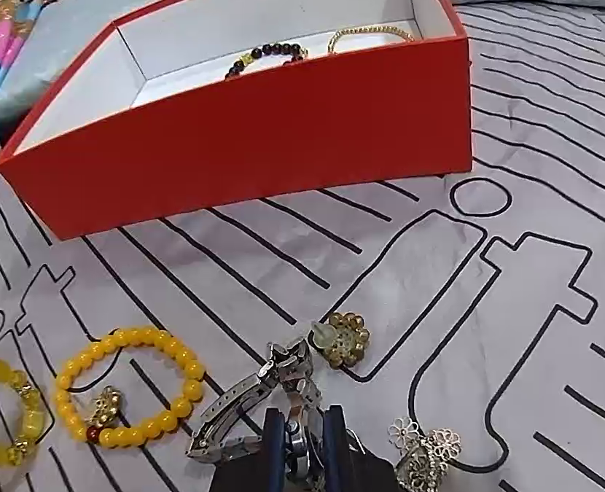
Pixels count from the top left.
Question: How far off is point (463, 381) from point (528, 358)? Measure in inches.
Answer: 0.9

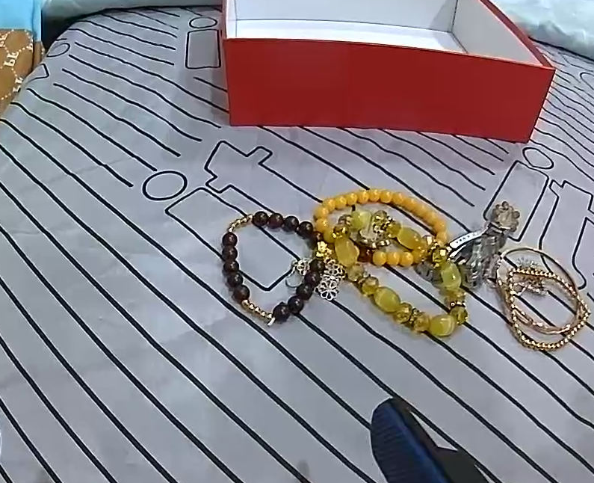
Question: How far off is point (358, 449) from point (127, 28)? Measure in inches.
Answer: 16.4

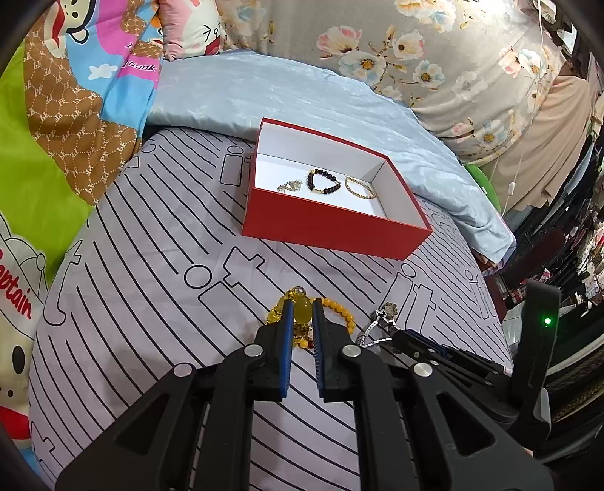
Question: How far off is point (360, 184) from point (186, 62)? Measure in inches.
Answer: 27.0

